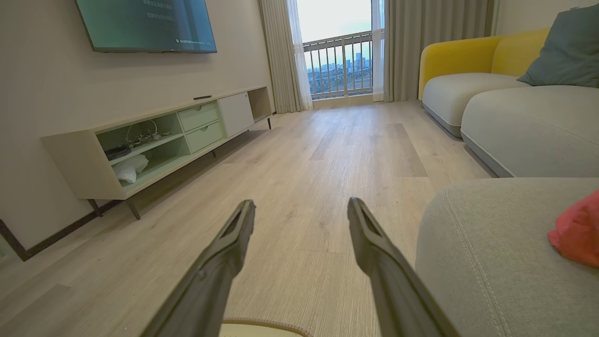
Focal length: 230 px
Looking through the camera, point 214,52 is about 7.8 feet away.
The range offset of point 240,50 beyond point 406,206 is 6.2 feet.
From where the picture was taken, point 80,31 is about 4.2 feet away.
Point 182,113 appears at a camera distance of 4.9 feet.
